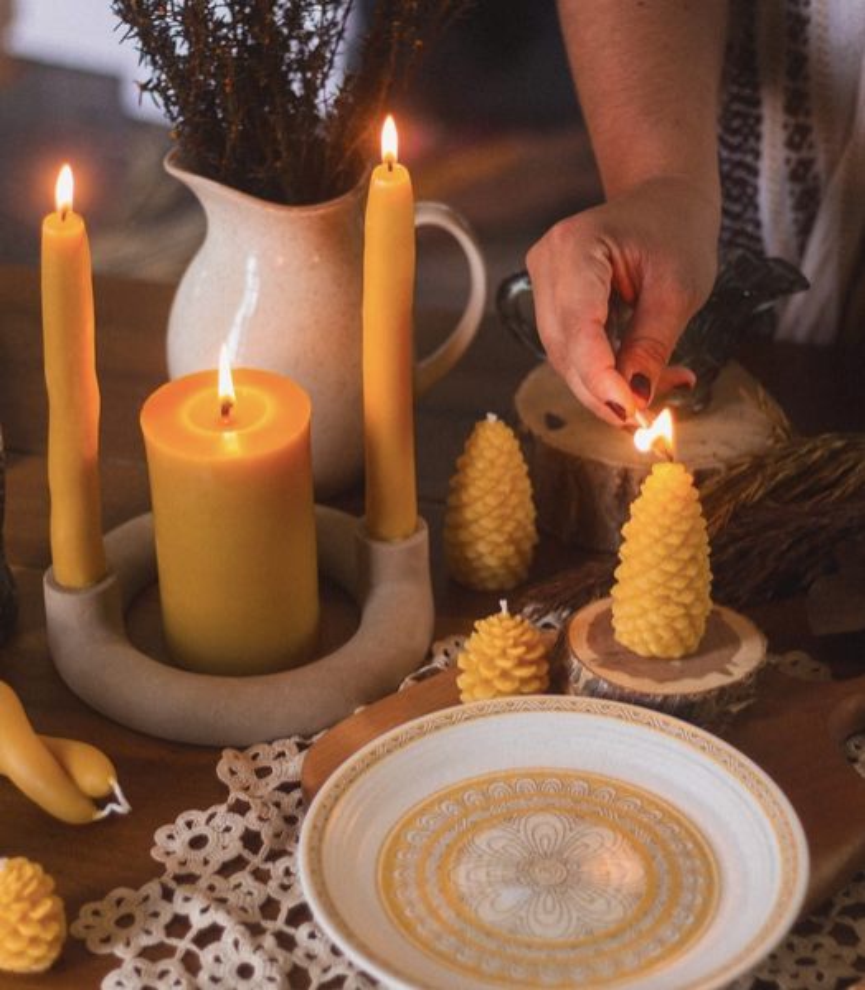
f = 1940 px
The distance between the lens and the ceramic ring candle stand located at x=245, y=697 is 34.9 inches.
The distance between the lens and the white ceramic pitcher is 39.6 inches.
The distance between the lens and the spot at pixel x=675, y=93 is 44.9 inches.
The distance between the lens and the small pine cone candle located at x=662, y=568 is 33.6 inches.
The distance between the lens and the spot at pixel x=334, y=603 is 39.1 inches.
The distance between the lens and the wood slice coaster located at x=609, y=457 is 40.6 inches.
